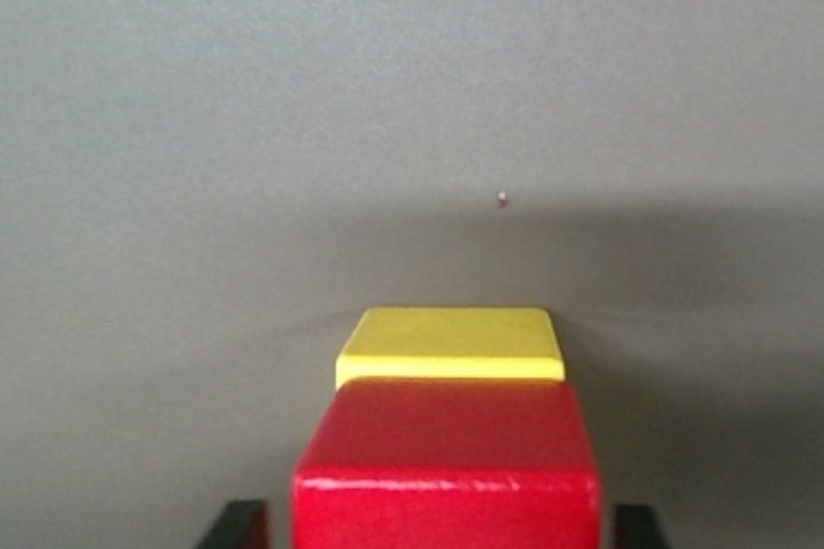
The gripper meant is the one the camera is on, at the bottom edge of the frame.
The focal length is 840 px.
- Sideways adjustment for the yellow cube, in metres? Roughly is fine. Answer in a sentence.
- Centering the tool tip on the yellow cube calls for a sideways translation of 0.01 metres left.
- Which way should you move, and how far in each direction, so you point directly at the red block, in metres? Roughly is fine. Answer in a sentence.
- To center the red block on the tool axis, the gripper moves 0.00 metres right and 0.02 metres up.
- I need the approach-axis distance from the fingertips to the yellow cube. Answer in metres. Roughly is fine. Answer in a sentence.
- To be level with the yellow cube, the gripper must still advance 0.03 metres.
